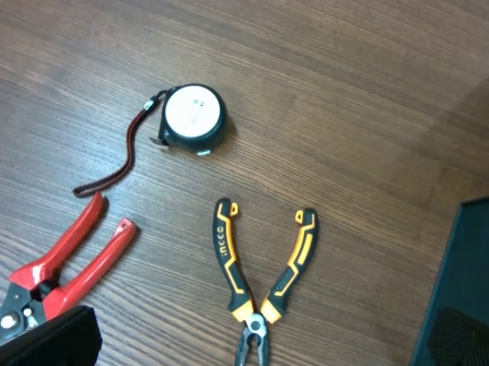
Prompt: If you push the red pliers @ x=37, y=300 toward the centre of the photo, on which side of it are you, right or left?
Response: left

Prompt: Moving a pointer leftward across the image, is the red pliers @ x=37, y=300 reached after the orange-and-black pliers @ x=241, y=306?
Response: yes

